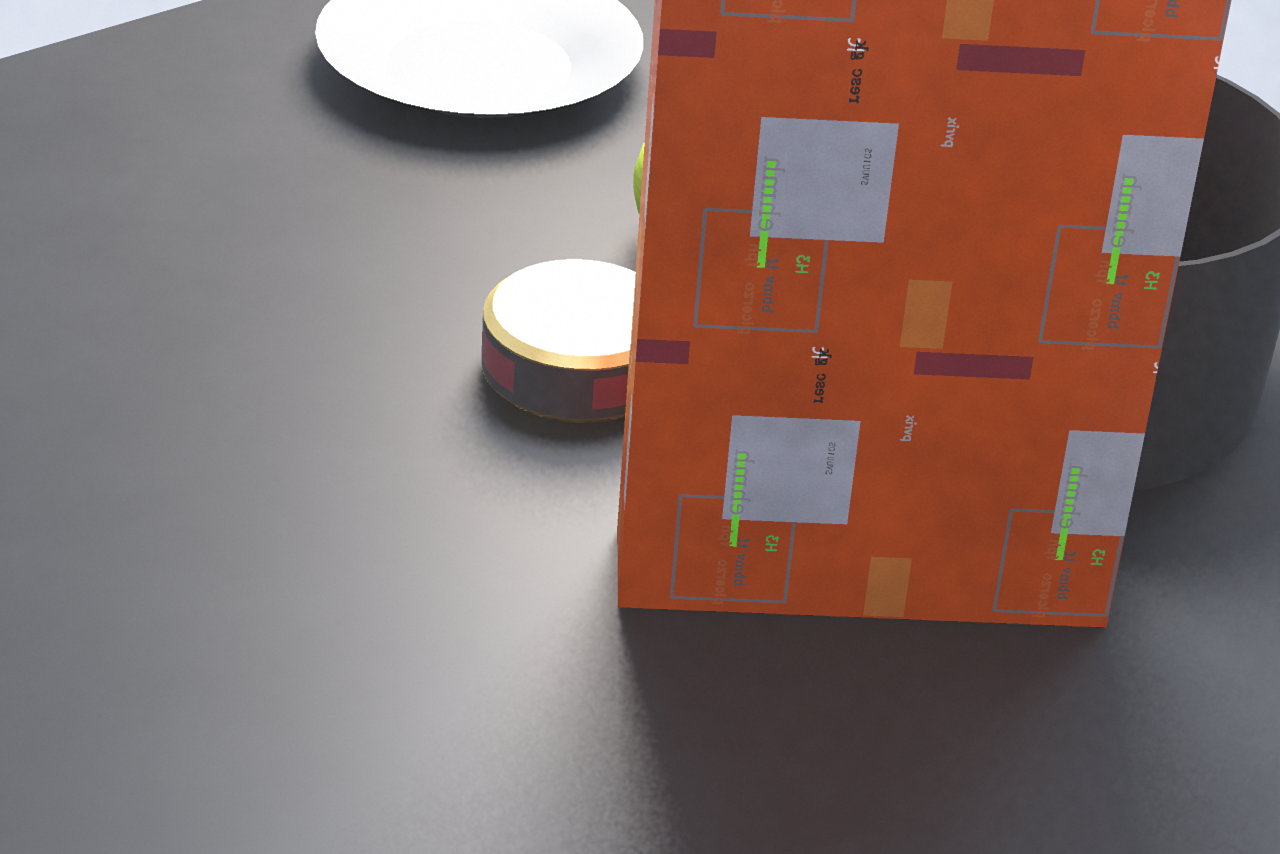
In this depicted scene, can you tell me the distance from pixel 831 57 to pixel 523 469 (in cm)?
28.3

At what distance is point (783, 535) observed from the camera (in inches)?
43.99

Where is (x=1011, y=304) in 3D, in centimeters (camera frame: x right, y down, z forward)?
(13.7, -4.5, 105.7)

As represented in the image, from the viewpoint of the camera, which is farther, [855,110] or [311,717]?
[311,717]

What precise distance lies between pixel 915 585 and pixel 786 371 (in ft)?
0.380

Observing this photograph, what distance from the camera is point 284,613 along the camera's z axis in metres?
1.123

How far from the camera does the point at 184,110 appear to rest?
1441mm

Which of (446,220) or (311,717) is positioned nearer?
(311,717)

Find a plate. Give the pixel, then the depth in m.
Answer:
(481,51), 1.503 m

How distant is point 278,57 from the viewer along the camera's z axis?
58.76 inches

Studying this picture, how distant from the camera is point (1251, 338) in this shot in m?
1.209

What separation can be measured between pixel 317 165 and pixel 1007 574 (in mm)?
449

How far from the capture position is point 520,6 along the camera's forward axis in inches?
60.45

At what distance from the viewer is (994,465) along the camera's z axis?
1099mm

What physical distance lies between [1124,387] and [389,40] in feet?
1.838

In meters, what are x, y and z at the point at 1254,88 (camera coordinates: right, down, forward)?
(0.703, -0.388, 3.286)

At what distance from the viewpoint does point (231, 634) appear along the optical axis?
1.110 metres

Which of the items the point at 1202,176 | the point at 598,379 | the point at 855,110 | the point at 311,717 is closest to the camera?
the point at 855,110
